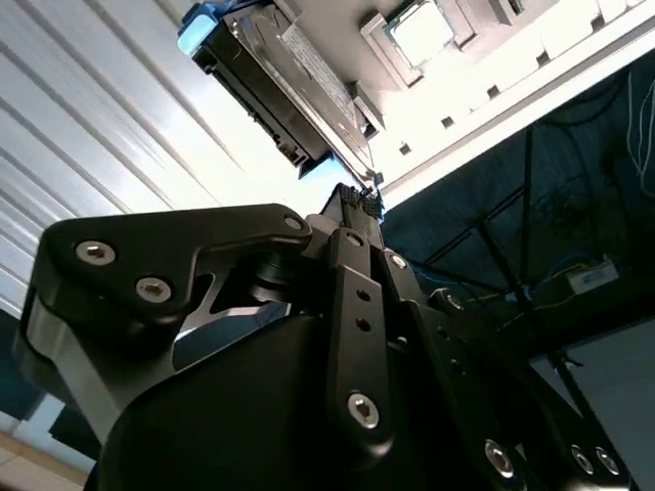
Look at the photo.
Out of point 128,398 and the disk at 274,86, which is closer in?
point 128,398
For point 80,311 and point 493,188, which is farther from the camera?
point 493,188
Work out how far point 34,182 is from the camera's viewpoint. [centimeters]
35.8
